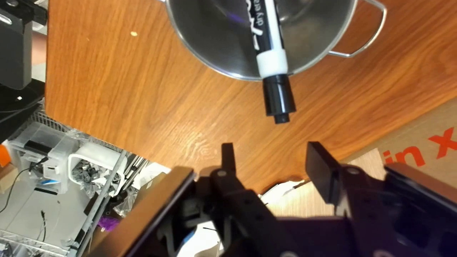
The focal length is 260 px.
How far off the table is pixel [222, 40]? 1.2 in
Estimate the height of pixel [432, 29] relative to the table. 0.0 in
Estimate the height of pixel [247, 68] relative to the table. 2.2 in
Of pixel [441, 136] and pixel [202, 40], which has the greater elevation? Pixel [202, 40]
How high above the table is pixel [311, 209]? 1.6 in
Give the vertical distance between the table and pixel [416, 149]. 1.0 in
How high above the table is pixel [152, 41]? 0.0 in
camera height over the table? 8.2 in
